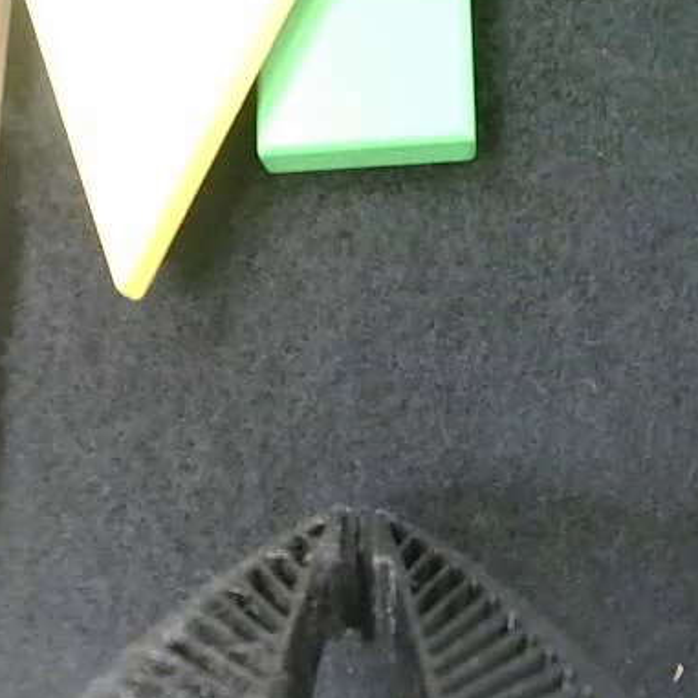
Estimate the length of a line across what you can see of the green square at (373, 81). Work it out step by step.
Actual span ≈ 3.7 cm
Edge pixels: (257, 81), (475, 81)
Span in pixels = 475 - 257 = 218 px
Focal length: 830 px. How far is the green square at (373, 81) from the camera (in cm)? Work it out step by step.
Depth = focal length * actual span / span in pixels = 830 * 3.7 / 218 = 14.1 cm
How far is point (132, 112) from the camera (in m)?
0.139
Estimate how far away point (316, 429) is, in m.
0.143
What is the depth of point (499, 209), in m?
0.145
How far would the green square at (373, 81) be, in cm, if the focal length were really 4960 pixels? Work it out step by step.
Depth = focal length * actual span / span in pixels = 4960 * 3.7 / 218 = 84.2 cm
